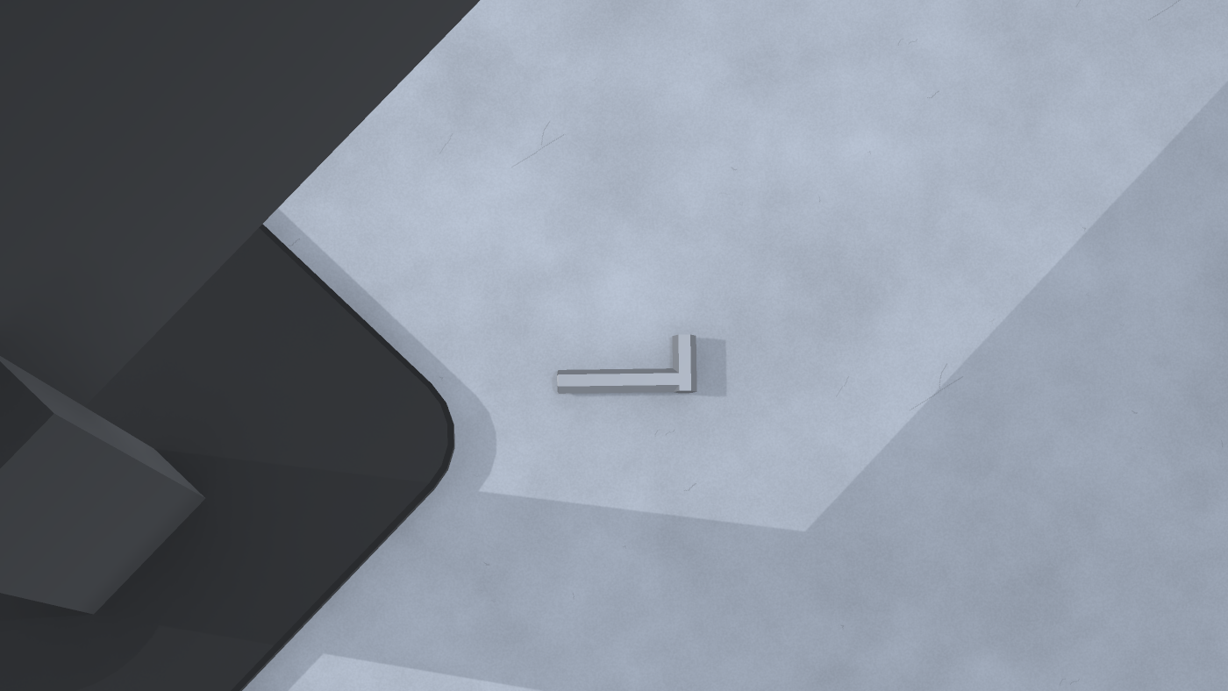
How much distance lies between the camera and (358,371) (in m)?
1.029

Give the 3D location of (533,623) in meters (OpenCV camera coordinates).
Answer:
(-0.028, 0.097, 1.027)

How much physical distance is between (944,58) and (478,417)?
20.9 centimetres

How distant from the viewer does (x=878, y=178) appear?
1047mm

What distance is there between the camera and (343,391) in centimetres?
102.8

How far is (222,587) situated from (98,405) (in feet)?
0.252

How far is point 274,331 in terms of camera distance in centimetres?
103.1

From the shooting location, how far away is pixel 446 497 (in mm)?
1033

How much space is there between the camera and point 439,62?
1054 mm

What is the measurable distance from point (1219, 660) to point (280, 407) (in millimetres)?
337

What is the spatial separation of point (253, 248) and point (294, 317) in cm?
2.9

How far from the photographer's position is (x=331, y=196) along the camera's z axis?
104.8 centimetres

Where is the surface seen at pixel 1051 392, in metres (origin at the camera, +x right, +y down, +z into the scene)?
(0.153, 0.016, 1.037)

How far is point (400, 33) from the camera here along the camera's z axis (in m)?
0.869

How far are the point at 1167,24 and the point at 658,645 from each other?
0.936ft

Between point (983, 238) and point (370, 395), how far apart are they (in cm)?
22.2

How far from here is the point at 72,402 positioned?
2.826ft

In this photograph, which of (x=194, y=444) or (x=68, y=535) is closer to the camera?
(x=68, y=535)

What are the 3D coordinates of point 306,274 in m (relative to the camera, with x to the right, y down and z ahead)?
(-0.107, -0.025, 1.034)
